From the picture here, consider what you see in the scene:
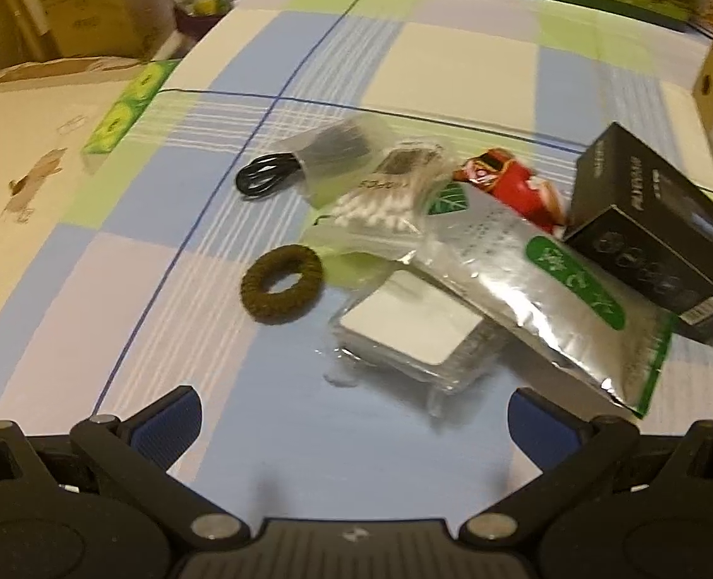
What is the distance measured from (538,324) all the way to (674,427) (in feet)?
0.388

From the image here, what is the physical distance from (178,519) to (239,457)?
0.169 metres

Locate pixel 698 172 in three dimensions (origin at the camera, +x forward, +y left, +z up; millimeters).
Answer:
(327, -302, 102)

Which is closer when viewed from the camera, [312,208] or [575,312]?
[575,312]

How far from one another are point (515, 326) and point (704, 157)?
31.4 cm

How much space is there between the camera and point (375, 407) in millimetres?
233

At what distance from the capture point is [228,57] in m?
0.421

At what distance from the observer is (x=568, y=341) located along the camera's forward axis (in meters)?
0.194

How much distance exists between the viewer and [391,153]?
0.264 m

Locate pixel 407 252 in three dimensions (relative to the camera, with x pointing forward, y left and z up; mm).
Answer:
(236, -25, 18)

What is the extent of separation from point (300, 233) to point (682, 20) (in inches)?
24.52

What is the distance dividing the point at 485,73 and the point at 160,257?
323mm

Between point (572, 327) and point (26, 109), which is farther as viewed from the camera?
point (26, 109)

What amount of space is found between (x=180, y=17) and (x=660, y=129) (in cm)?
108.3

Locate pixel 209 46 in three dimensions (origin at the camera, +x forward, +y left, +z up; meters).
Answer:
(0.437, 0.157, 0.258)

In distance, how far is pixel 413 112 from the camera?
0.364m

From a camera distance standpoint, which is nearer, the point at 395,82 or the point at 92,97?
the point at 395,82

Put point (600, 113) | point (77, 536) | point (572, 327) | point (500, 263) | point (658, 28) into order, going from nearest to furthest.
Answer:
point (77, 536) → point (572, 327) → point (500, 263) → point (600, 113) → point (658, 28)

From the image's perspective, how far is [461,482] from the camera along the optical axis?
21.0 cm

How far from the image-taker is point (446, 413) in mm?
230

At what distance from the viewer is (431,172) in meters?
0.245

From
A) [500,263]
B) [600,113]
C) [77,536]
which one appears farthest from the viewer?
[600,113]

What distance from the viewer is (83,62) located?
0.952 m
